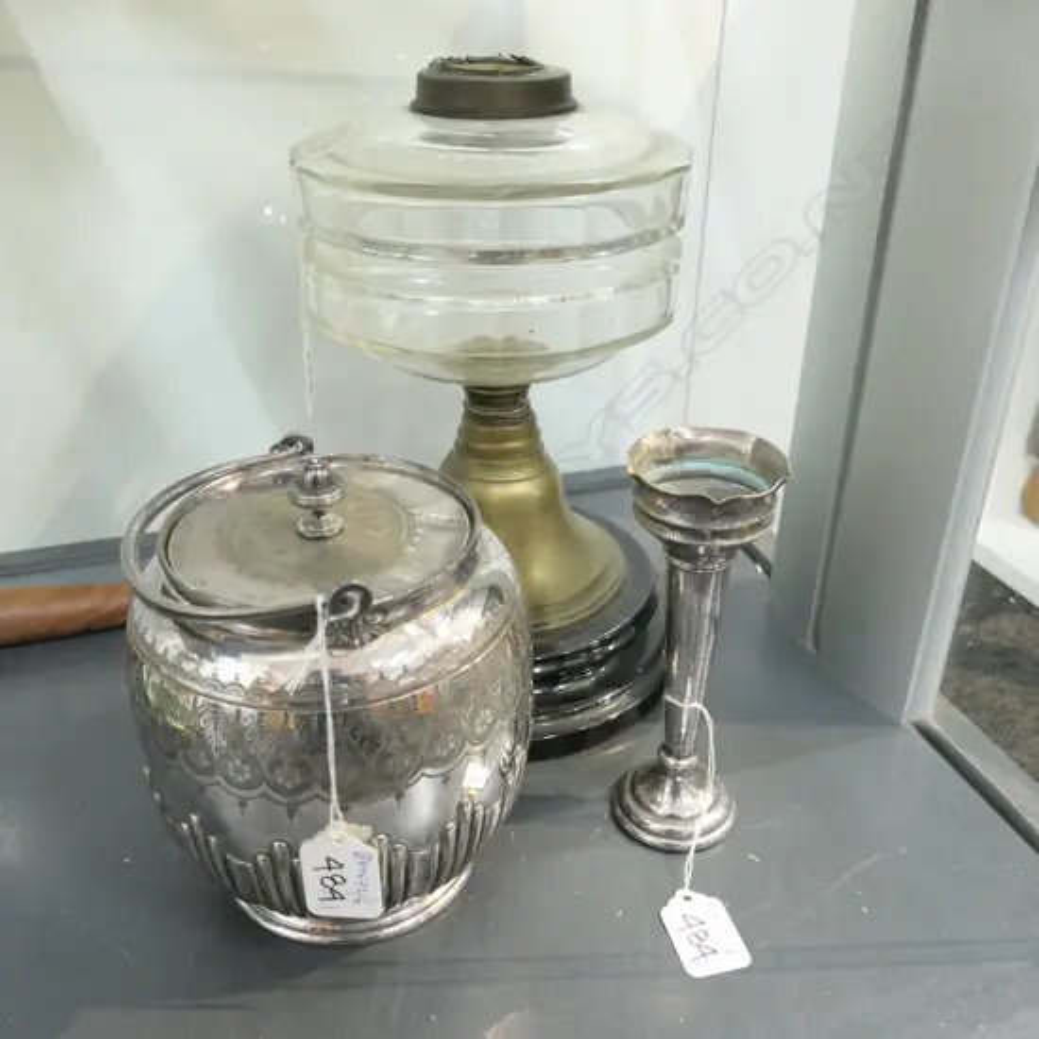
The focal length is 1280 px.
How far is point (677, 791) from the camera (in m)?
0.462
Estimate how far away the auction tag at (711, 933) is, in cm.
47.8
